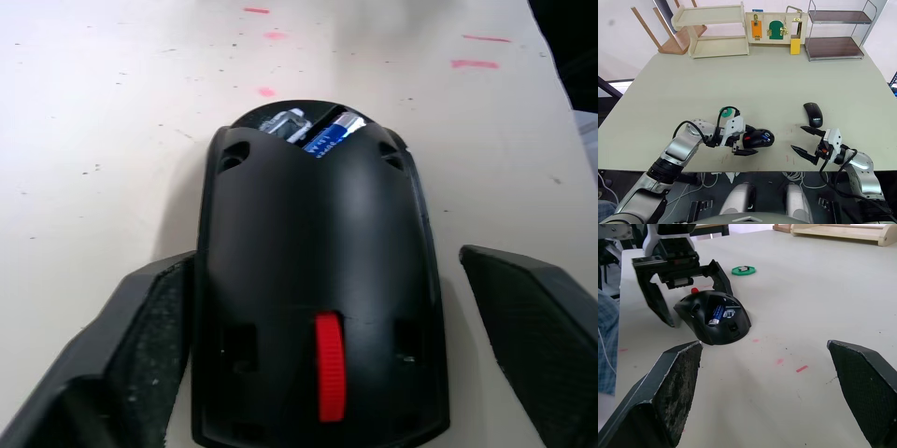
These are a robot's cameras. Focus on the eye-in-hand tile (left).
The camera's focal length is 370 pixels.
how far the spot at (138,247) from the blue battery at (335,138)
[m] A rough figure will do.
0.07 meters
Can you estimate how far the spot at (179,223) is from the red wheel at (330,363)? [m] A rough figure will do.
0.07 meters
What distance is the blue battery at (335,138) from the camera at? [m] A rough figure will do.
0.11 meters
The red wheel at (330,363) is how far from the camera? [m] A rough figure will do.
0.07 meters
